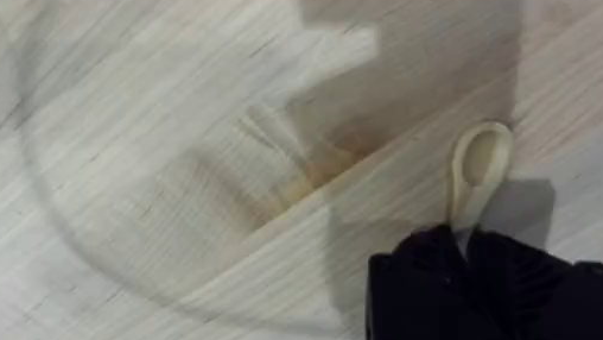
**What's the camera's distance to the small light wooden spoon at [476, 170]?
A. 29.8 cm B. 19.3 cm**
B

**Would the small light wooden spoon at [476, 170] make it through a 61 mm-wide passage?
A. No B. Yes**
B

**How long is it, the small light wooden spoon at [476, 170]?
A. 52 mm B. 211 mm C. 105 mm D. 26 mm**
A

